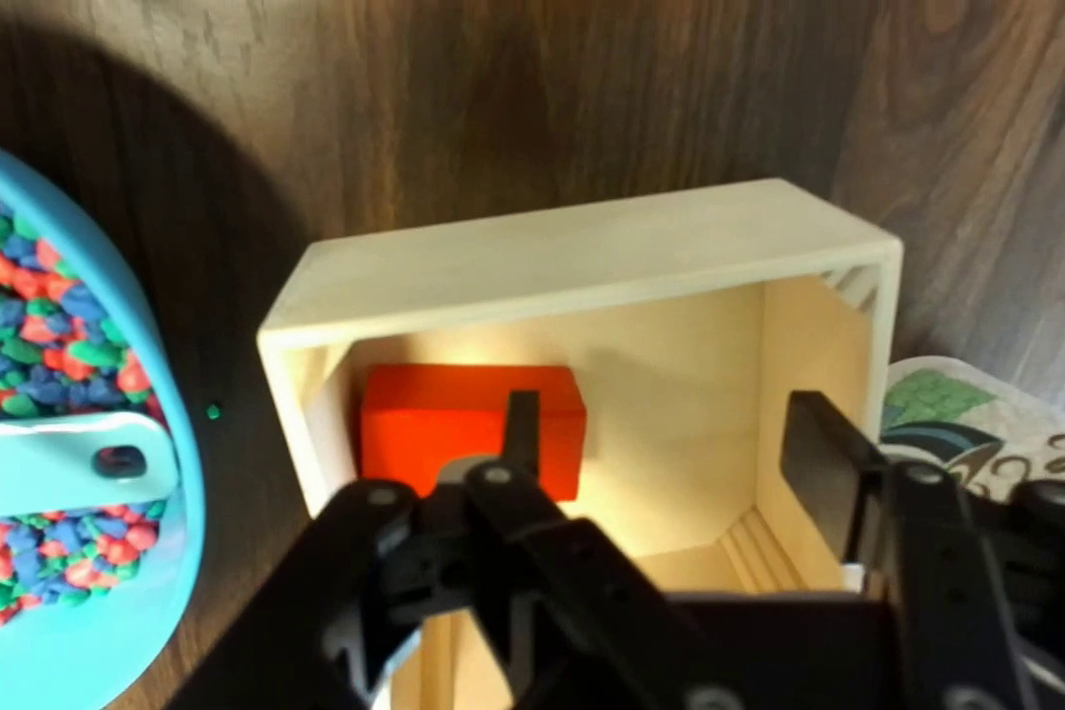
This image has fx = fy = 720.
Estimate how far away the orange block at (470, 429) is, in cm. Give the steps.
Actual size ≈ 5.9 cm
Edge pixels: (358, 425), (584, 434)
Size in the image = √((584 - 358)² + (434 - 425)²) = 226 px
Depth = focal length · actual size / size in the image = 720 · 5.9 / 226 = 18.8 cm
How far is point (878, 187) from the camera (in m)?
0.207
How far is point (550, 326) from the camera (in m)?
0.205
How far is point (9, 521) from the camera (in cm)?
17.9
